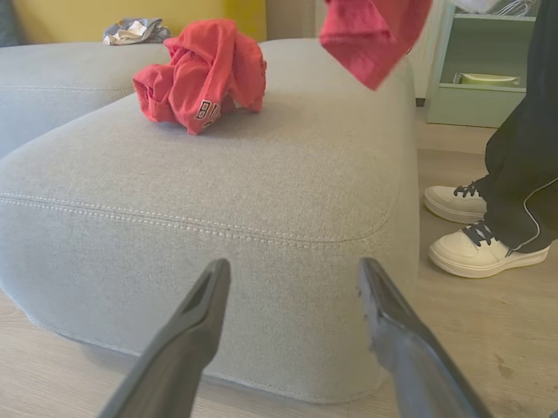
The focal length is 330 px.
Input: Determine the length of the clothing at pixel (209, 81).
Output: 0.157 meters.
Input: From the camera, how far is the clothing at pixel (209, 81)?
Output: 0.342 meters.
